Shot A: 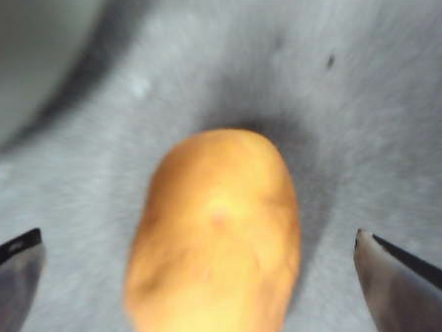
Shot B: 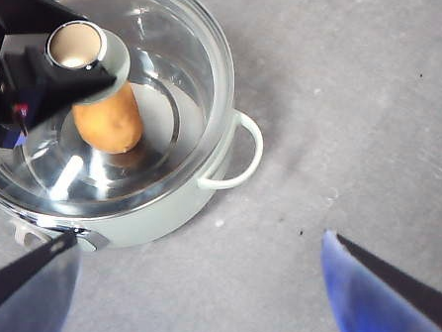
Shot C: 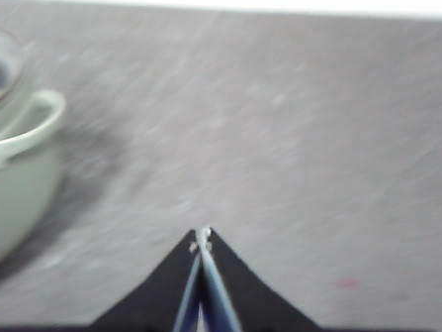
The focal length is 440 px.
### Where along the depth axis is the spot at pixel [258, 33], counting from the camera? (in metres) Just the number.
0.701

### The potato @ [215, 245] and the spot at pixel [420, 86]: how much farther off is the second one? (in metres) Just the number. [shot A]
0.052

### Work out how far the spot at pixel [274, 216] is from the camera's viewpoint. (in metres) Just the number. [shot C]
0.408

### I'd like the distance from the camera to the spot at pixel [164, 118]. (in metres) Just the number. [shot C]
0.533

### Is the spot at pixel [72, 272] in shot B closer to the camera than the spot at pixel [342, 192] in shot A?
yes

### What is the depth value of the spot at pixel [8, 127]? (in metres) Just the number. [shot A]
0.177

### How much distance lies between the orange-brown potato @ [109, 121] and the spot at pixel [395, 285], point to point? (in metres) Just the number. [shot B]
0.343

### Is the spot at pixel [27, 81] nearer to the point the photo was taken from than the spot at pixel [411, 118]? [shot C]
yes

